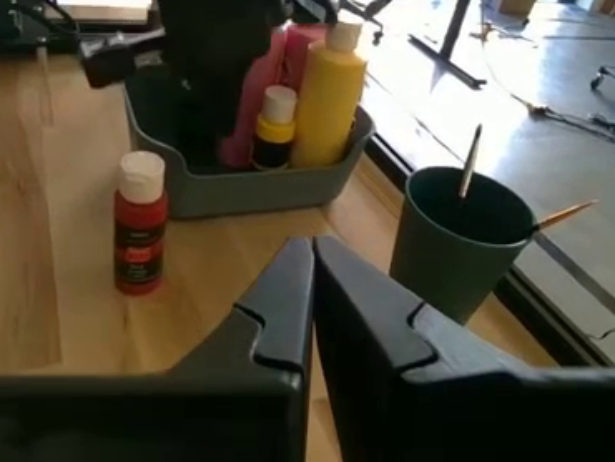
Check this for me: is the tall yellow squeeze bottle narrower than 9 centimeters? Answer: yes
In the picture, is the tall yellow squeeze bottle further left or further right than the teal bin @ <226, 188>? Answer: right
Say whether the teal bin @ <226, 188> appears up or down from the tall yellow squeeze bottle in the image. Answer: down
